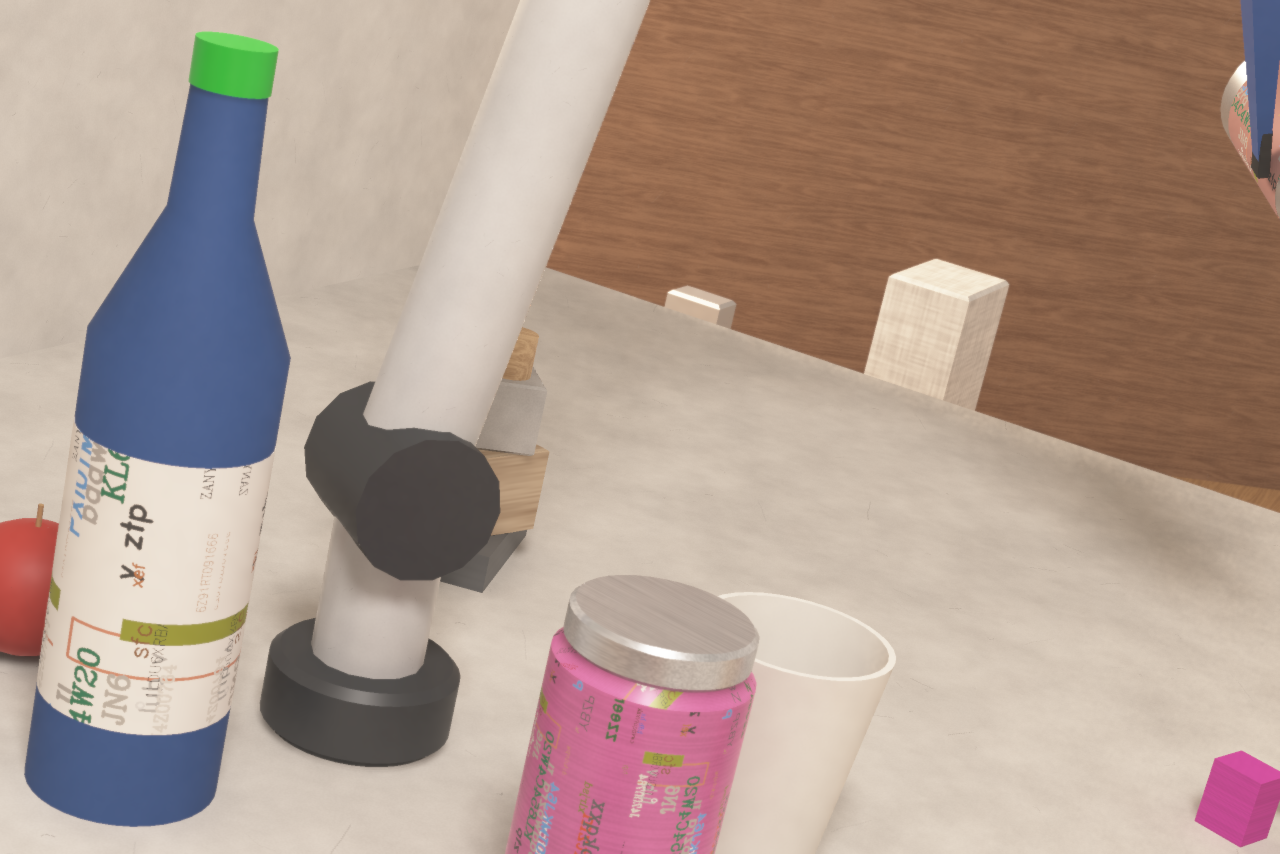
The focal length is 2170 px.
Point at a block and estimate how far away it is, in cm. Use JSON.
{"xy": [1240, 798], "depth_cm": 103.6}
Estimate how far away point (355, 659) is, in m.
0.926
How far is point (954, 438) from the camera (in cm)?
160.1
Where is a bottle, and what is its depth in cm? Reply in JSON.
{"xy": [167, 480], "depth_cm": 79.6}
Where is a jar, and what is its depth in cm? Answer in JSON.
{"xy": [637, 722], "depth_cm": 75.8}
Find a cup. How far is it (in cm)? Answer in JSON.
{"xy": [801, 721], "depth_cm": 86.9}
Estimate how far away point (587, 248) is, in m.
4.089
